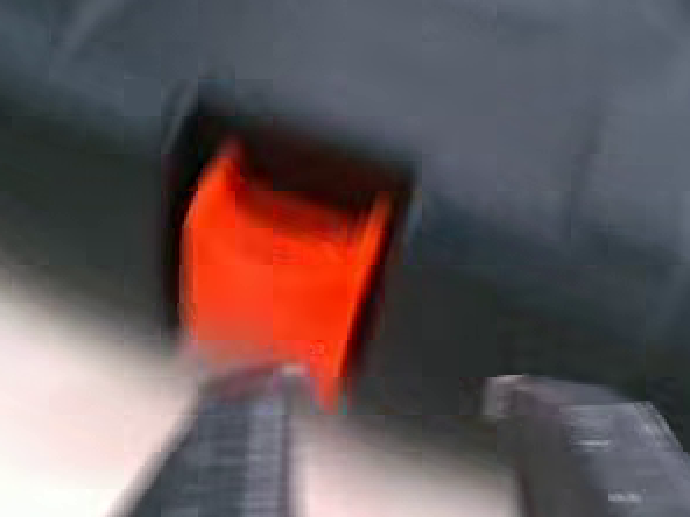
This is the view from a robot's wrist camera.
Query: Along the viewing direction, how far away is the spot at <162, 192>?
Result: The distance between the lens and the spot at <162, 192> is 5.5in.
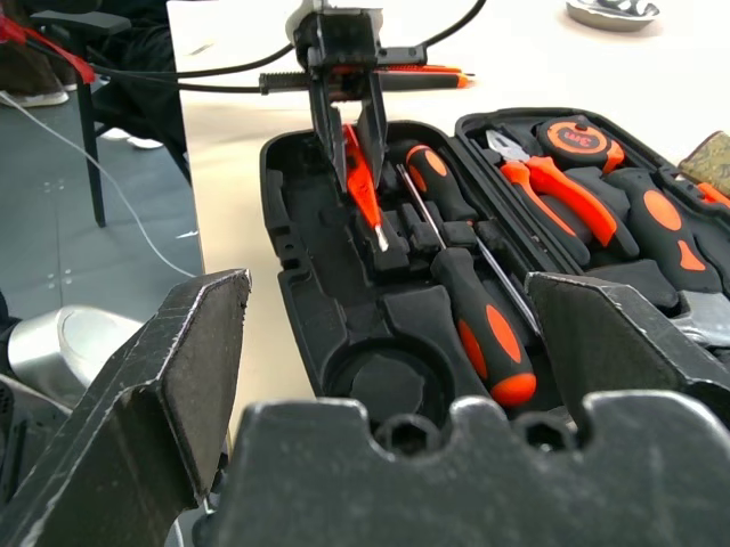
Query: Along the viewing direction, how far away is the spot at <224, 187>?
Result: The distance between the lens and the spot at <224, 187> is 12.8in.
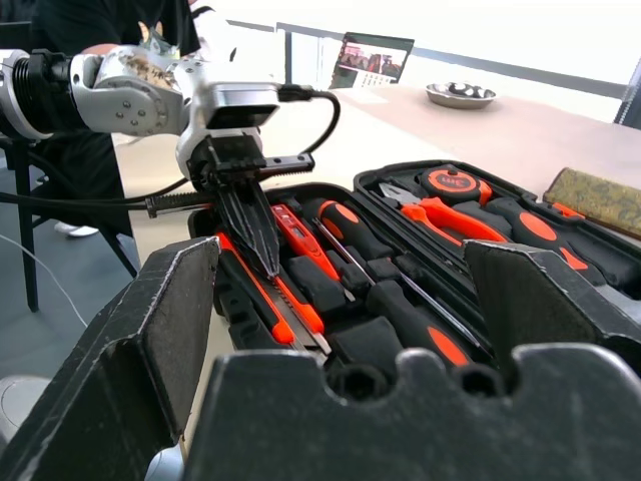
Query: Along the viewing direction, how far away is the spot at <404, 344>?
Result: The distance between the lens and the spot at <404, 344> is 8.5in.
